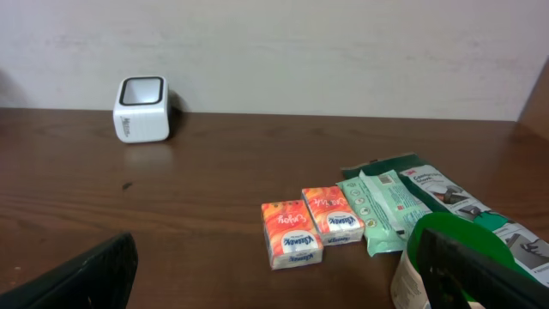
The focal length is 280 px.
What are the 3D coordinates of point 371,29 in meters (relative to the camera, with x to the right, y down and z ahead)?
(0.193, -0.238, 0.533)

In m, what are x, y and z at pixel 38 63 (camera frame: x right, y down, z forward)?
(-0.488, -0.188, 0.576)

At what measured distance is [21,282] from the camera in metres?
0.263

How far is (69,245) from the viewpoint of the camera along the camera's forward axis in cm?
30.1

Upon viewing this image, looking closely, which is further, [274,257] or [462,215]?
[462,215]

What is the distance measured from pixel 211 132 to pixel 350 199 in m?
0.304

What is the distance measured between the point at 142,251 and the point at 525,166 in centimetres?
59.7

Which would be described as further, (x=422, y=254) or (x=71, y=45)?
(x=71, y=45)

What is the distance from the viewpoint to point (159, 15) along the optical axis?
1.727 ft

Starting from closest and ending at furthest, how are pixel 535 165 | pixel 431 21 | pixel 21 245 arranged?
pixel 21 245 → pixel 535 165 → pixel 431 21

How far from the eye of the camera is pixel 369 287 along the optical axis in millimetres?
267

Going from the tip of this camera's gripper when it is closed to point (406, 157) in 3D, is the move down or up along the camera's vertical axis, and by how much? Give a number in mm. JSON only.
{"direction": "up", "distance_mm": 28}

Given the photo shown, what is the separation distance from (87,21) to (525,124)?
935mm

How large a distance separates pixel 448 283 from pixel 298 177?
1.135ft

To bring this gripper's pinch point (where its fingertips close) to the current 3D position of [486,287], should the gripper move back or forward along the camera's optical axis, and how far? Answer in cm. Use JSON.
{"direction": "back", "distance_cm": 3.1}

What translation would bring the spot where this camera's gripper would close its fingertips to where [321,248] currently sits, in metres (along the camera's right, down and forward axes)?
(0.049, 0.060, 0.182)

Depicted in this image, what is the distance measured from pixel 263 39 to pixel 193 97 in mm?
197

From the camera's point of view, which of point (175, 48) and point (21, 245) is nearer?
point (21, 245)

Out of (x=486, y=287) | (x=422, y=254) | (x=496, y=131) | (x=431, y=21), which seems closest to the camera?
(x=486, y=287)

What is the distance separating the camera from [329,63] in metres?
0.568

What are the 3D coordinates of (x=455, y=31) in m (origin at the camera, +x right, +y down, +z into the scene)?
(0.355, -0.235, 0.532)

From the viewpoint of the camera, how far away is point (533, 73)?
0.571m

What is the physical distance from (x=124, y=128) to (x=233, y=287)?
0.351 metres

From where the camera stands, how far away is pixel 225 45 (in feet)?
1.811

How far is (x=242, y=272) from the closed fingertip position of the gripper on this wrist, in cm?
20.5

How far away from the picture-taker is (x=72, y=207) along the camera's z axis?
352 millimetres

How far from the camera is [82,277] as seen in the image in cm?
7.1
